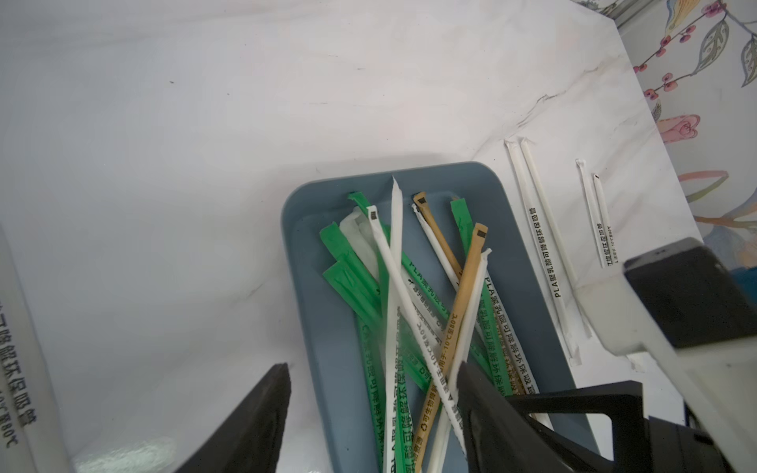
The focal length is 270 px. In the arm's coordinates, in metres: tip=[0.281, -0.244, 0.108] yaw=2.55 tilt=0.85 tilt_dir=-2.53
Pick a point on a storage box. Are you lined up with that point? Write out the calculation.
Storage box: at (327, 360)
Going straight down, the gripper lands at: (323, 353)
Gap right in the picture: about 0.004 m
Gap up in the picture: about -0.004 m
Picture right, in the arm's axes = (cos(yaw), sin(yaw)) = (cos(2.55), sin(2.55)) = (-0.830, 0.558)
Picture up, in the arm's axes = (-sin(yaw), cos(yaw)) = (-0.558, -0.830)
Move = gap right * picture right + gap up * picture up = 0.004 * (-0.830, 0.558) + (-0.004) * (-0.558, -0.830) = (-0.001, 0.006) m
New position = tip + move = (0.281, -0.244) + (-0.001, 0.006) = (0.280, -0.238) m
Distance to move = sqrt((-0.001)^2 + 0.006^2) = 0.006 m
Lined up (within 0.02 m)? 0.006 < 0.02, so yes
